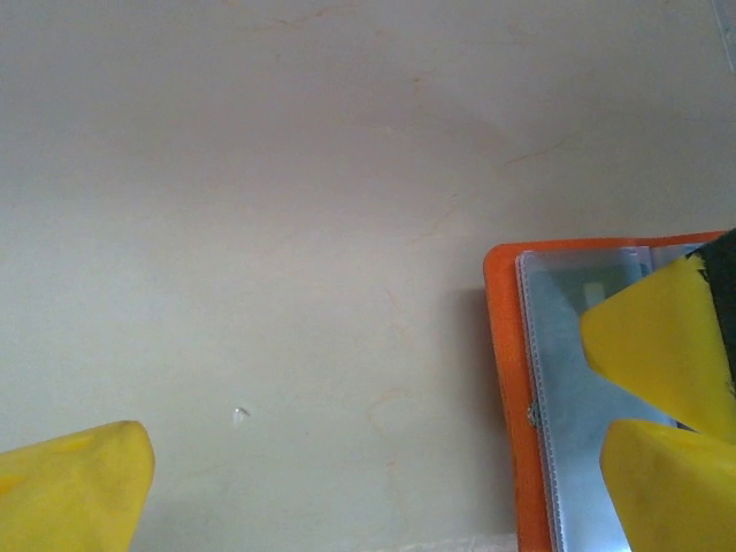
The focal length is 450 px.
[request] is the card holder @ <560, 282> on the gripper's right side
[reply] yes
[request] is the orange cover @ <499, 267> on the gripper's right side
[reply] yes
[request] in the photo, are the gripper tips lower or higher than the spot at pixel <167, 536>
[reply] higher
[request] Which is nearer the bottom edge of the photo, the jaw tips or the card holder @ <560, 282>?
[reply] the jaw tips
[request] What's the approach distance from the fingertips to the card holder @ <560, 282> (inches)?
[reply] 2.1 inches
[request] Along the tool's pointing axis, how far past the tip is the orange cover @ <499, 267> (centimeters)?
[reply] 5.8 centimeters
